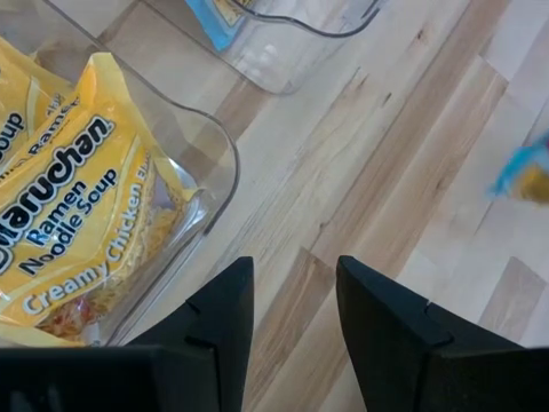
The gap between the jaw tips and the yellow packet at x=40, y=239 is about 5 in.
